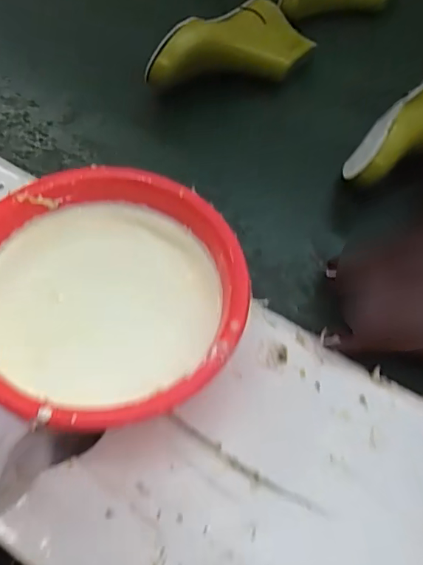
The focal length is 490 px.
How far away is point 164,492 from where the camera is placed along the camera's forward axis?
0.324 m

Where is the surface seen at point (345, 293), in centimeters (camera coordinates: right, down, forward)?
(11.5, 1.0, 43.2)

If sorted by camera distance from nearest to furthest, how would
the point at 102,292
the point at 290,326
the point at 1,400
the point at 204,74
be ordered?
1. the point at 1,400
2. the point at 102,292
3. the point at 290,326
4. the point at 204,74

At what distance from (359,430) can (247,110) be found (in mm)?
446

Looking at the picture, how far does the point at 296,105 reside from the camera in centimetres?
65.5

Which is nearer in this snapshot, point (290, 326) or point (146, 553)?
point (146, 553)

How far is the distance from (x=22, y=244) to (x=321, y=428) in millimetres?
253

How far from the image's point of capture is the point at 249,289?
32.2 centimetres

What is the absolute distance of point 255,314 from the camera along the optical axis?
0.402 meters

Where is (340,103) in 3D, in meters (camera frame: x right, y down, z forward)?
(0.173, -0.240, 0.673)

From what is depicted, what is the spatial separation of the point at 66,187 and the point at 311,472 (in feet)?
0.882

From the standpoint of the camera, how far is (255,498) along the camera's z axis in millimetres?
327

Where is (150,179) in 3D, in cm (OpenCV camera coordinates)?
(-4.6, -7.8, 37.2)

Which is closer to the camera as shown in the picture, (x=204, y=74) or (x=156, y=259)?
(x=156, y=259)

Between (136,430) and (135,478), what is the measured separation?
0.031 m

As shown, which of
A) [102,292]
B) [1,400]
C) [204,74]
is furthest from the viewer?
[204,74]

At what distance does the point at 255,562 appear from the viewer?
308 millimetres

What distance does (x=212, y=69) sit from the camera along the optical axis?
0.616 metres

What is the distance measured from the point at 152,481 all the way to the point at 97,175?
0.732 ft

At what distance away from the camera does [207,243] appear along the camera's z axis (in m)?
0.371

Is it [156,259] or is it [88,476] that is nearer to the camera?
[88,476]

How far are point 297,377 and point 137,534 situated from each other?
156 mm

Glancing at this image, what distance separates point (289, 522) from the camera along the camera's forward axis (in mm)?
319
